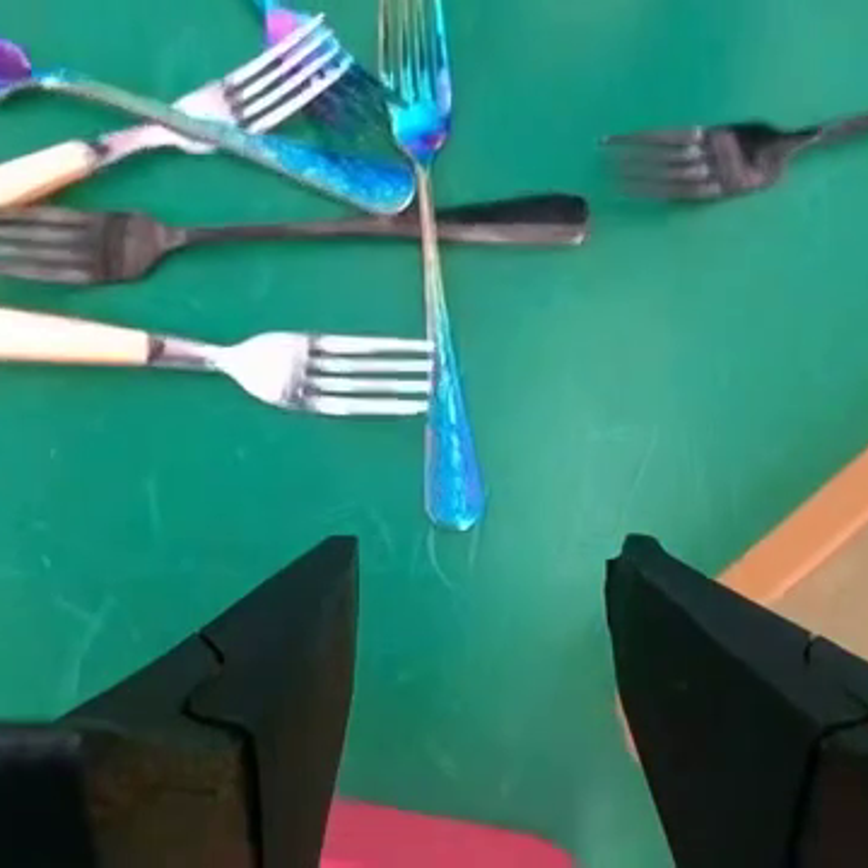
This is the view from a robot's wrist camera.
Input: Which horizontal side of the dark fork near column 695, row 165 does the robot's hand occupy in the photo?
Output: left
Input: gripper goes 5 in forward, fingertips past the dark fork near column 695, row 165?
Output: Nope
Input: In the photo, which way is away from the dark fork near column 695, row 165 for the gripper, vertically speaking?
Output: down
